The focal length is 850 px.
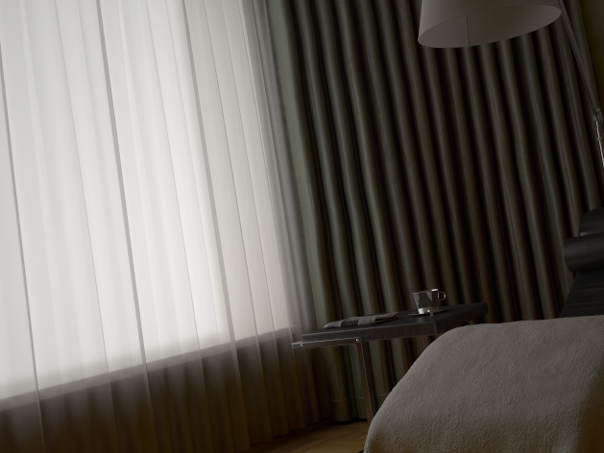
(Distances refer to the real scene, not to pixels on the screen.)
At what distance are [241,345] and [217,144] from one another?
0.87 meters

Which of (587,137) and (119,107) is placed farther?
(587,137)

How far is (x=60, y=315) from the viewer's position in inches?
118

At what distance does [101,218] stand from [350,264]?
4.12 feet

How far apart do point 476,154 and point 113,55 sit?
70.2 inches

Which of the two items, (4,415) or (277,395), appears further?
(277,395)

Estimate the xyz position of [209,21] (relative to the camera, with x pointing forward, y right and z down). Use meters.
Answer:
(3.77, -0.41, -0.92)

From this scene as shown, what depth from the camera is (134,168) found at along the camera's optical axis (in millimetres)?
3318

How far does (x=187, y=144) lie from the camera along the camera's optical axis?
3507mm

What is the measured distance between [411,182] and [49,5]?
177 centimetres

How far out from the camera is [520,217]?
4053mm

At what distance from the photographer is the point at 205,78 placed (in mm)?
3686

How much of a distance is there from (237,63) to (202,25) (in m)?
0.25

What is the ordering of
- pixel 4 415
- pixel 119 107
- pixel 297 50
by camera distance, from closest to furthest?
1. pixel 4 415
2. pixel 119 107
3. pixel 297 50

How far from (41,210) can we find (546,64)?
246cm

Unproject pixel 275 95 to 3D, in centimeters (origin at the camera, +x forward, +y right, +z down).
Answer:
(400, -13, -62)

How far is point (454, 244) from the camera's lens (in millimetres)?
4004

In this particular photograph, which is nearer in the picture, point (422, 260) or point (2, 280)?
point (2, 280)

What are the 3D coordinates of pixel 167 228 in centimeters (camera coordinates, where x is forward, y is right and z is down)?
(342, -54, 1)

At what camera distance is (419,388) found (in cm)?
221

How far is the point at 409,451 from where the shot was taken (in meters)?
2.08

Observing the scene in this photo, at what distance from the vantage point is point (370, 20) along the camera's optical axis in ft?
13.0

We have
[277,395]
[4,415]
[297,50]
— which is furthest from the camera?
[297,50]
